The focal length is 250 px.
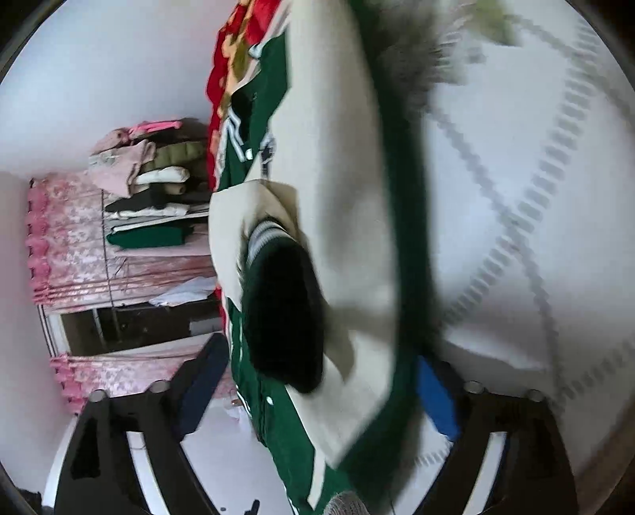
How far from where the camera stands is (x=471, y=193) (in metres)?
0.06

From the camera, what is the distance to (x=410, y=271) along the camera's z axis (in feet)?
0.31

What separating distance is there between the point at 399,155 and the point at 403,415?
4.60 inches

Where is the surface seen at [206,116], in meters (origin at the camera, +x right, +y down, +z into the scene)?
(-0.820, -1.043, 1.444)

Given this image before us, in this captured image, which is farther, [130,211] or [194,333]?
[194,333]

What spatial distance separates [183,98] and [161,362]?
8.388ft

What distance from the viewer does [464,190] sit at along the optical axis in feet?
0.22

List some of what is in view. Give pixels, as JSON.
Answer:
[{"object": "quilted blanket", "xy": [536, 238]}]

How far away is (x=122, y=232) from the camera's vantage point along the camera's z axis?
4.561 feet

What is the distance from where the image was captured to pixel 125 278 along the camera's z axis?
1711 mm

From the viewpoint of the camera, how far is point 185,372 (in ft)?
0.26

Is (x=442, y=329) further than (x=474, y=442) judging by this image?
Yes

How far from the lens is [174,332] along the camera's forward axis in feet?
8.37

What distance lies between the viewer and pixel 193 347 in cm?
234.9

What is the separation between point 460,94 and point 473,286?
2.64 inches

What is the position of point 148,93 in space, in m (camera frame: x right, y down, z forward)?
(-1.027, -1.005, 0.949)

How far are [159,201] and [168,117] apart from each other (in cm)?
63.7

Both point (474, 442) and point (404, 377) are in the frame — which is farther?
point (404, 377)
